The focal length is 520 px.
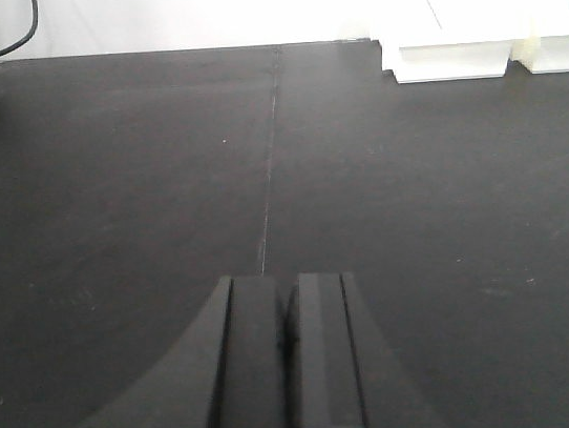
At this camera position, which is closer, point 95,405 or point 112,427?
point 112,427

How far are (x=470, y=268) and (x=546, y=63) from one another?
1.269ft

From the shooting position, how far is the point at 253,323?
99 mm

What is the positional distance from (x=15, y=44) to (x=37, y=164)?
10.83 inches

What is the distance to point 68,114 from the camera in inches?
25.20

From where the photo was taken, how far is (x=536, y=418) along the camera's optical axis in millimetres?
263

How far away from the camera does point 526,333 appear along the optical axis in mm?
305

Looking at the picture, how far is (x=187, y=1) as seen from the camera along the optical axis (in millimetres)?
786

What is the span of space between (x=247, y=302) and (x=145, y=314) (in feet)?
0.833

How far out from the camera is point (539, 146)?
0.479m

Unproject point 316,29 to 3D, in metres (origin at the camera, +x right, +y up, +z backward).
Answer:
(0.050, 0.290, -0.803)

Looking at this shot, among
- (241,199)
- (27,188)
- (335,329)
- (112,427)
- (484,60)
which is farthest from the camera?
(484,60)

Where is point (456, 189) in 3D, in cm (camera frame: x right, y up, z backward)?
(14.3, 2.0, -43.2)

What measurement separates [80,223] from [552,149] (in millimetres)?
421

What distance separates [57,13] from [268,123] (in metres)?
0.459

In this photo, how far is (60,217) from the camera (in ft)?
1.461

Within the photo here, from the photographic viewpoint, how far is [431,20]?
2.192ft

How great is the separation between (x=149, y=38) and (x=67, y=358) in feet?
2.060

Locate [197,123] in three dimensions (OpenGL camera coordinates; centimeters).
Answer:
(-9.9, 10.3, -58.6)

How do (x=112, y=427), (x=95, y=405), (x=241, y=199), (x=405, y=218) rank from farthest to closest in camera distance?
(x=241, y=199) > (x=405, y=218) > (x=95, y=405) > (x=112, y=427)

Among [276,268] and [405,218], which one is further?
[405,218]

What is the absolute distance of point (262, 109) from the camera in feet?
1.982

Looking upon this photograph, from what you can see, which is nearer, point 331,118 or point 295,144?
point 295,144
